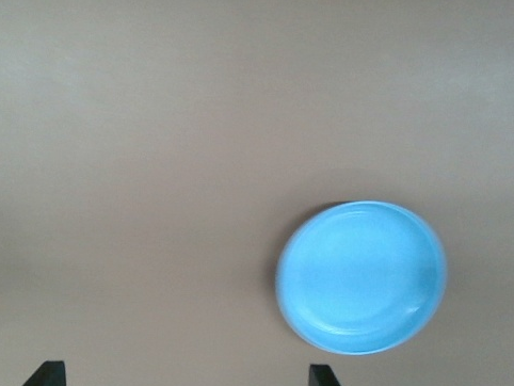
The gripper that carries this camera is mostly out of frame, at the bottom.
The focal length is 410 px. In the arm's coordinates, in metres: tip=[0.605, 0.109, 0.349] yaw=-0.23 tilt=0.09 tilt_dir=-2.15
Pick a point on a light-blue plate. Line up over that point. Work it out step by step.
Light-blue plate: at (360, 270)
Going straight down, the gripper lands at: (214, 213)
Offset right in the picture ≈ 0.180 m
Offset up in the picture ≈ -0.073 m
Picture right, in the arm's axes = (cos(yaw), sin(yaw)) = (cos(-0.23), sin(-0.23)) = (0.974, -0.228)
Picture up, in the arm's axes = (-sin(yaw), cos(yaw)) = (0.228, 0.974)
Move = offset right × picture right + offset up × picture up = 0.180 × (0.974, -0.228) + (-0.073) × (0.228, 0.974) = (0.159, -0.112) m
Goal = tip + move = (0.605, 0.109) + (0.159, -0.112) = (0.764, -0.003) m
Distance to move = √(0.159² + (-0.112)²) = 0.194 m
Lined up already (within 0.02 m)? 0.194 ≥ 0.02, so no
